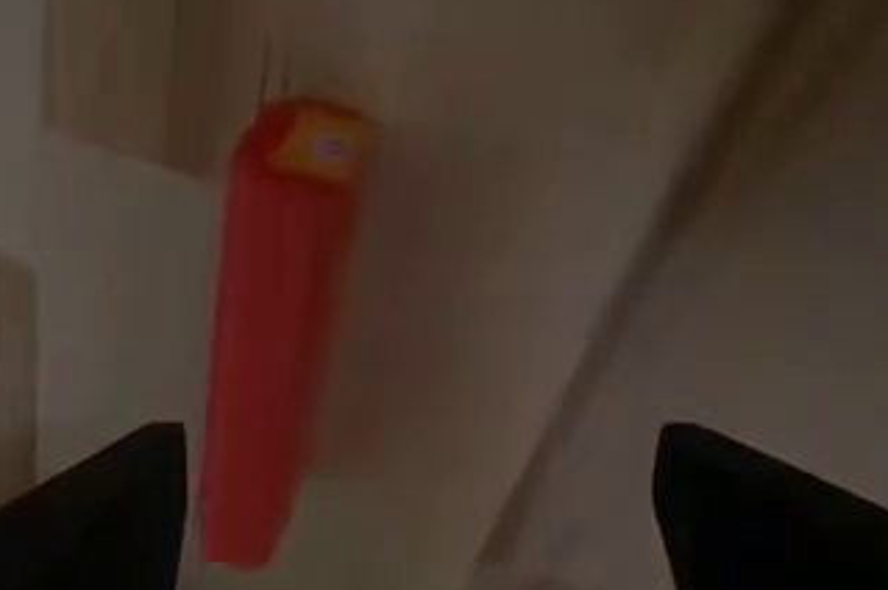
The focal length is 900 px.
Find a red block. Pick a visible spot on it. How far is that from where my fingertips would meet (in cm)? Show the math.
Where the fingertips would meet: at (430, 472), depth ≈ 11.0 cm
Red block: at (276, 335), depth ≈ 12.1 cm
Ahead = object depth − fingertip depth = 12.1 − 11.0 = 1.1 cm
Right of the fingertips ≈ -1.9 cm
Down from the fingertips ≈ -1.6 cm
Straight-line distance = √(ahead² + right² + down²) = √(1.1² + (-1.9)² + (-1.6)²) = 2.7 cm
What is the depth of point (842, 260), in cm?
11.6
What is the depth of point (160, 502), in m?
0.093
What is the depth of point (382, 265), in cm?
13.4
